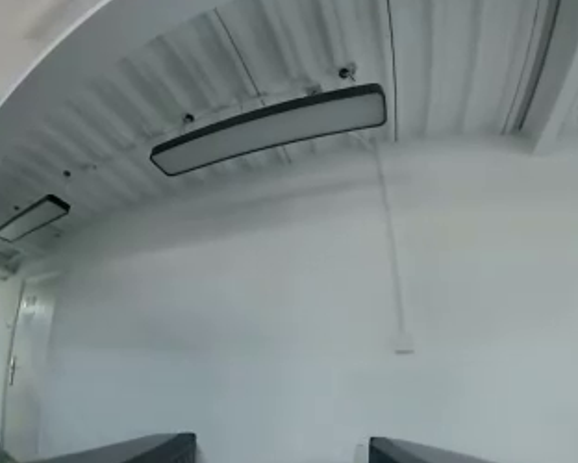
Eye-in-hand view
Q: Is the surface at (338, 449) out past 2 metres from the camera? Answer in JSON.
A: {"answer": false}
